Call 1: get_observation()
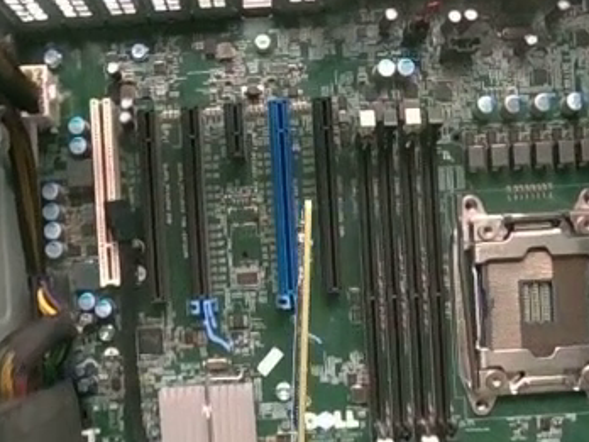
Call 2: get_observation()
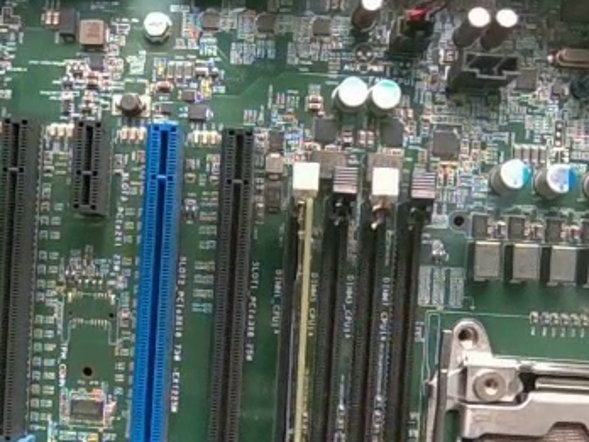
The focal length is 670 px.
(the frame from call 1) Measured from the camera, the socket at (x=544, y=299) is 12.6 inches away.
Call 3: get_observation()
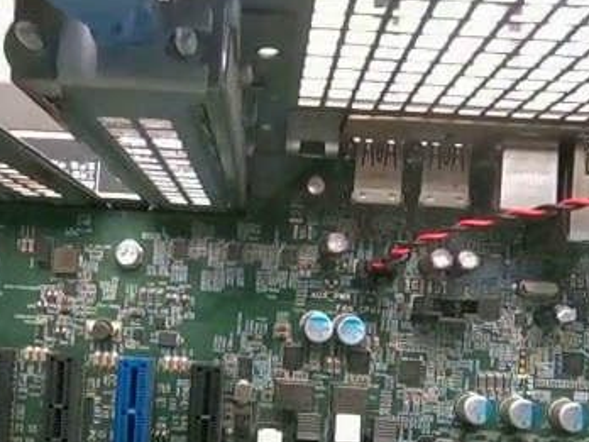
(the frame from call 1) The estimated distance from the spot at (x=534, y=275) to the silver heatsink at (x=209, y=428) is 6.6 inches.
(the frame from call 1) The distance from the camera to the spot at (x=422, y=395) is 12.2 inches.
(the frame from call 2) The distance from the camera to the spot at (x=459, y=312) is 7.5 inches.
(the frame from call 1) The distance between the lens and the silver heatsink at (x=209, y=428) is 11.8 inches.
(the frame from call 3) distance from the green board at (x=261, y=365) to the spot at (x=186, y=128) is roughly 4.0 inches
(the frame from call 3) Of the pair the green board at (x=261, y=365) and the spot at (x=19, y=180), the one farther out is the green board at (x=261, y=365).
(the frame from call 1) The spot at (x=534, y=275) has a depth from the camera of 12.6 inches.
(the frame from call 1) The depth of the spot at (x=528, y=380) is 12.3 inches.
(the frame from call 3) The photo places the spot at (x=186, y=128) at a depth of 4.1 inches.
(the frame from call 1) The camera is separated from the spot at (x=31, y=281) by 12.1 inches.
